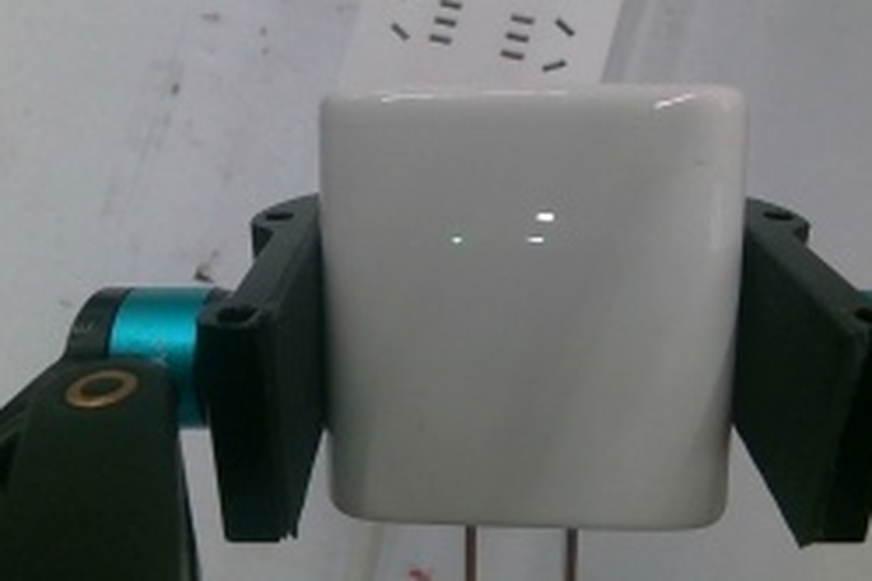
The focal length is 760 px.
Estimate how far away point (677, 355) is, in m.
0.09
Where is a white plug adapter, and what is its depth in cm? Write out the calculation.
Pixel: (537, 208)
Opposite edges: (330, 308), (733, 308)
Apparent span = 733 − 330 = 403 px
Physical span ≈ 4.7 cm
Depth = focal length × physical span ÷ apparent span = 760 × 4.7 ÷ 403 = 8.9 cm
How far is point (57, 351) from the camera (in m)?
0.29
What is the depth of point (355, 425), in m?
0.09
